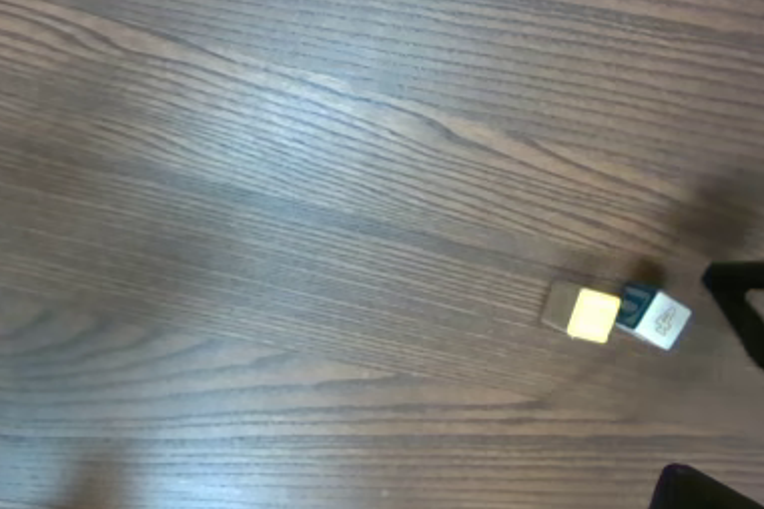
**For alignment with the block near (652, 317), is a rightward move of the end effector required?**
Yes.

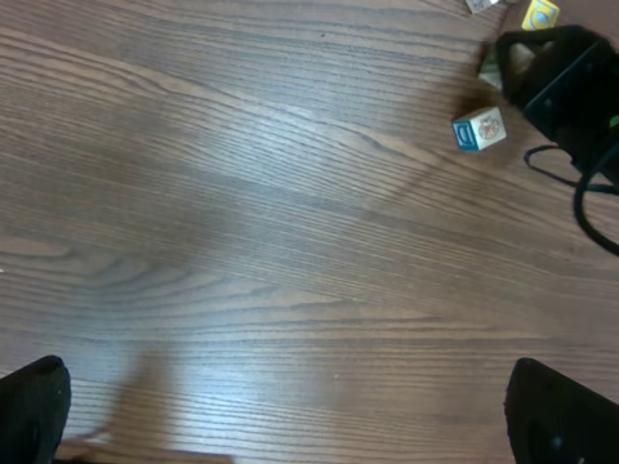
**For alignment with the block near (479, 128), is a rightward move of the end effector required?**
Yes.

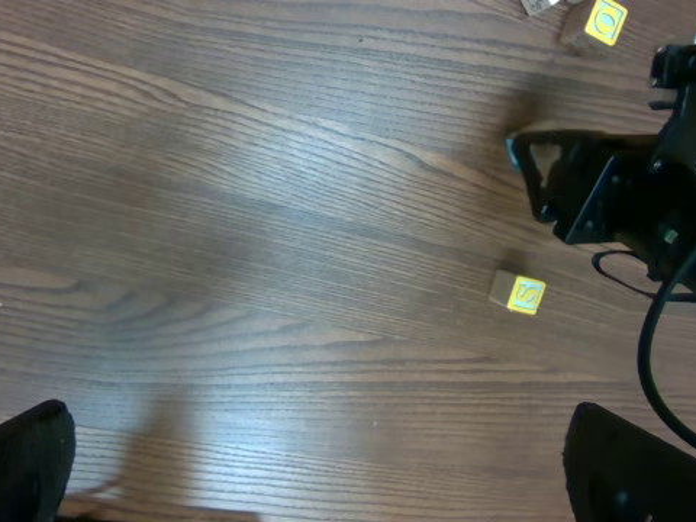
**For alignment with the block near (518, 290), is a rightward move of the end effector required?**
Yes.

